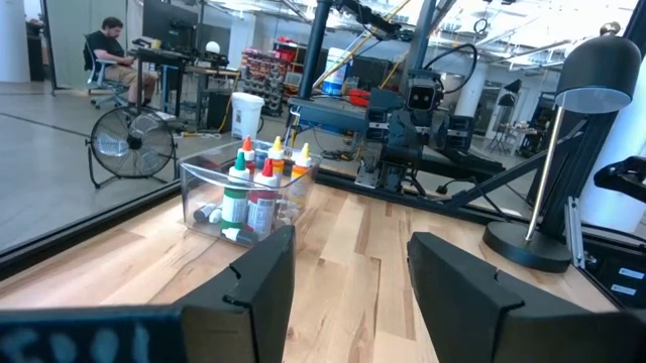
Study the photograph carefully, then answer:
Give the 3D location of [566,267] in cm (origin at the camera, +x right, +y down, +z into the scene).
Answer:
(40.3, 13.6, 54.1)

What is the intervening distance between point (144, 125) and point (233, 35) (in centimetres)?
244.3

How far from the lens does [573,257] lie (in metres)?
0.56

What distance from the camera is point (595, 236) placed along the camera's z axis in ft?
2.07

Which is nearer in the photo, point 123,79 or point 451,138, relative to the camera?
point 451,138

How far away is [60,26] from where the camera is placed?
3998 millimetres

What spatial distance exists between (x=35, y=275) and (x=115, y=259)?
0.207ft

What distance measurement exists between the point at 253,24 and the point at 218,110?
4.547 feet

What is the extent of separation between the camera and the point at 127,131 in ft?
8.13

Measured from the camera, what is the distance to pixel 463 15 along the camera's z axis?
381.4cm

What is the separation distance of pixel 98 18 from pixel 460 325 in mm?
5273

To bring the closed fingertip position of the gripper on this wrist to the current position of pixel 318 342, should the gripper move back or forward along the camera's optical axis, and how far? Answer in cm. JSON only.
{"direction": "forward", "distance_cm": 17.8}

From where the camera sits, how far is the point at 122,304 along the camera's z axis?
0.28m

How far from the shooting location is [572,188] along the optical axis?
644mm

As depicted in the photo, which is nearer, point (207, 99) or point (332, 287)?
point (332, 287)

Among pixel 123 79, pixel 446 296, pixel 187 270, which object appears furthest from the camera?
pixel 123 79

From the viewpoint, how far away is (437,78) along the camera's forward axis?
570 millimetres

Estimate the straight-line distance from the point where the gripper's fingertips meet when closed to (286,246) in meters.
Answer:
0.03

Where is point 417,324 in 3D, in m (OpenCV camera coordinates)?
(0.094, 0.142, 0.335)

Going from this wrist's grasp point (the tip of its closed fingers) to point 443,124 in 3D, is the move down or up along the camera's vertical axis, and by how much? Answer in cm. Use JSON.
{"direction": "up", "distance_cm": 12.5}

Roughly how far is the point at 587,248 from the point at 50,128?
14.064 ft

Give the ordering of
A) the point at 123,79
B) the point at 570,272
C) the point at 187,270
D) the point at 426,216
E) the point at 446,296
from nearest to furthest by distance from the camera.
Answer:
the point at 446,296 → the point at 187,270 → the point at 570,272 → the point at 426,216 → the point at 123,79

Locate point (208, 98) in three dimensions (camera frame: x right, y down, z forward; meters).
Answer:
(-1.360, -1.020, 3.777)

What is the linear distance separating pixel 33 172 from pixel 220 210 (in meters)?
2.72

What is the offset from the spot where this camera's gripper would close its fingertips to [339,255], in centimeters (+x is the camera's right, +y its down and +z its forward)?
(0.8, 7.4, 32.9)

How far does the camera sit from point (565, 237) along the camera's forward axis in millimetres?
637

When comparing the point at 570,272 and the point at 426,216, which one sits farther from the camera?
the point at 426,216
